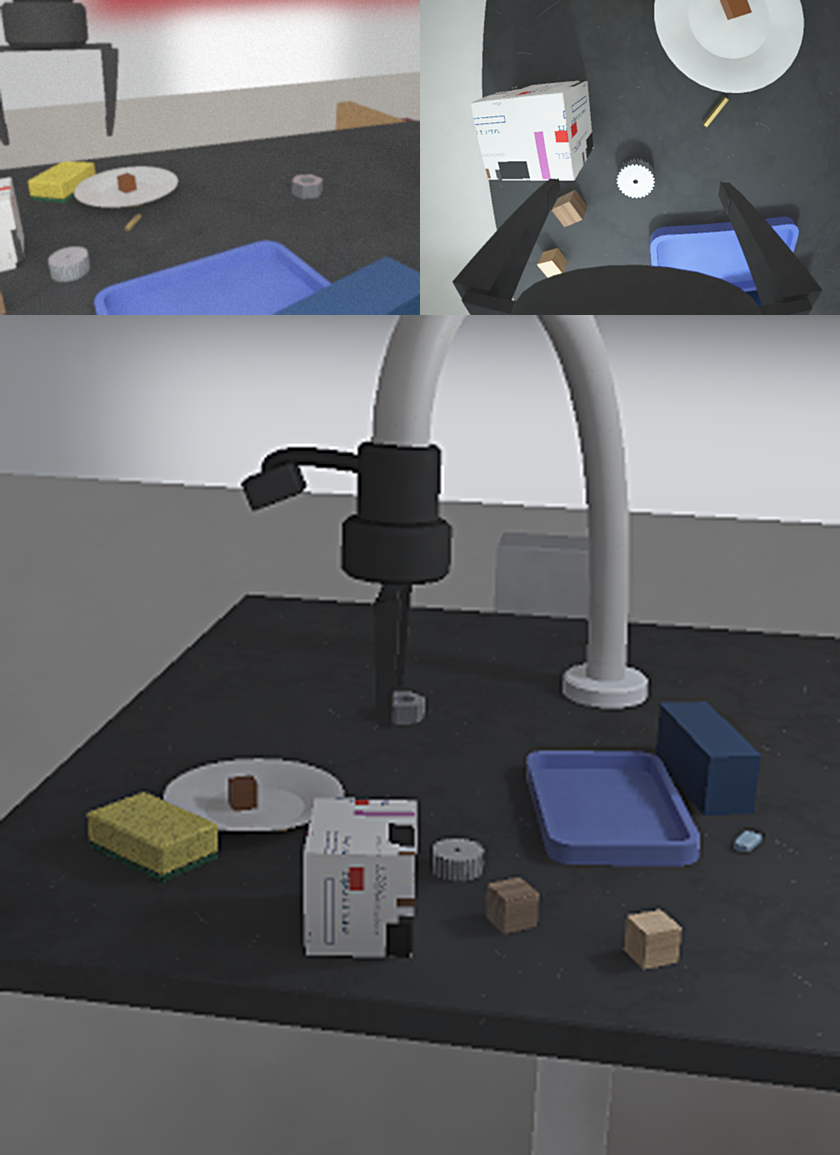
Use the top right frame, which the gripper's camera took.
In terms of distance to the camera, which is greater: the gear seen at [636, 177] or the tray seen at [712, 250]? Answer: tray
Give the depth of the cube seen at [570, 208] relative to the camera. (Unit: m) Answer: 0.310
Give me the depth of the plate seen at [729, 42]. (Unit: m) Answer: 0.247
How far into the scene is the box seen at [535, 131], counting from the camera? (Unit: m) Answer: 0.220
